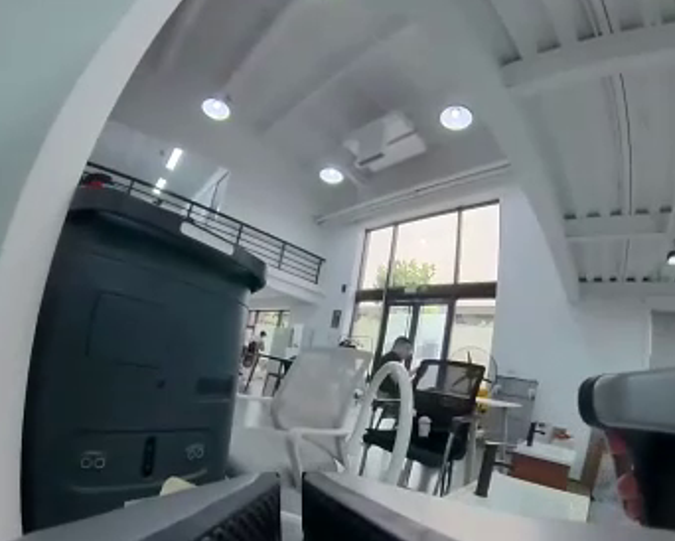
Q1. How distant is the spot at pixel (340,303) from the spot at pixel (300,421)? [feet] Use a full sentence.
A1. The spot at pixel (300,421) and the spot at pixel (340,303) sit about 18.9 feet from each other.

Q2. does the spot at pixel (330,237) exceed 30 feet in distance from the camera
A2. no

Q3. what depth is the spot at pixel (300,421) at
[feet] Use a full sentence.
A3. From the lens, the spot at pixel (300,421) is about 3.7 feet away.

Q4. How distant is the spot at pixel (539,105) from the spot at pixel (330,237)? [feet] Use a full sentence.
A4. The direct distance between the spot at pixel (330,237) and the spot at pixel (539,105) works out to 20.0 feet.

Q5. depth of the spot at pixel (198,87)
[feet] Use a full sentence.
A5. The distance between the lens and the spot at pixel (198,87) is 16.5 feet.

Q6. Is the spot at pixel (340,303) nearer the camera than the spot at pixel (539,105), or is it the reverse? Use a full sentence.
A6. Of the spot at pixel (340,303) and the spot at pixel (539,105), the camera is closer to the spot at pixel (539,105).

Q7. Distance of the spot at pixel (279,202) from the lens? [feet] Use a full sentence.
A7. The depth at the spot at pixel (279,202) is 21.9 feet.

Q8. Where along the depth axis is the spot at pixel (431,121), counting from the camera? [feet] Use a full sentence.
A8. Along the camera's viewing axis, the spot at pixel (431,121) is 17.8 feet out.

